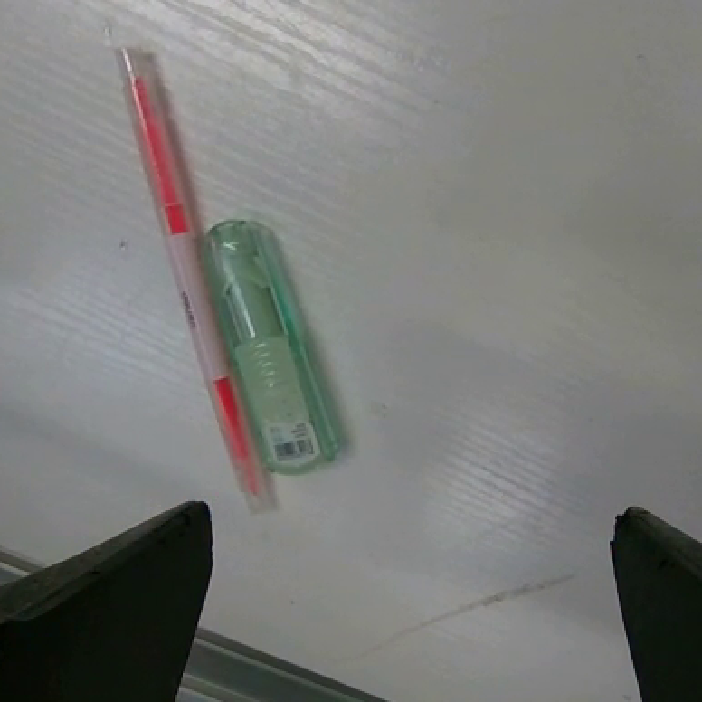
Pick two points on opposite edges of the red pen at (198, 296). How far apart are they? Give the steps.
Actual size ~ 15.4 cm
Edges: (131, 50), (256, 510)
Size in pixels = sqrt((256 - 131)**2 + (510 - 50)**2) = 477 px
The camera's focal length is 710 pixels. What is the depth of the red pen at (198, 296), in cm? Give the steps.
Depth = focal length * actual size / size in pixels = 710 * 15.4 / 477 = 22.9 cm
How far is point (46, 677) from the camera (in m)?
0.087
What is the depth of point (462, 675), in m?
0.284
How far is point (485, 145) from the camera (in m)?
0.210
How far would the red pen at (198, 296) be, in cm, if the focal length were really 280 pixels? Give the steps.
Depth = focal length * actual size / size in pixels = 280 * 15.4 / 477 = 9.0 cm
